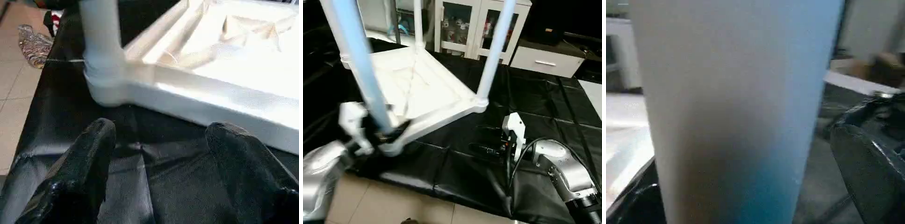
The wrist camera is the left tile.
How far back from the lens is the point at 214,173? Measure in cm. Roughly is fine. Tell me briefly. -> The estimated depth of the point at 214,173 from the camera is 18 cm.
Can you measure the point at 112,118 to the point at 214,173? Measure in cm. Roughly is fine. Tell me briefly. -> Taking depth into account, the point at 112,118 and the point at 214,173 are 13 cm apart.
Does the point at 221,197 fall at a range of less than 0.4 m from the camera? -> Yes.
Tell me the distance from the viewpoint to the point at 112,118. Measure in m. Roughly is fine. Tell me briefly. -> From the lens, the point at 112,118 is about 0.23 m away.
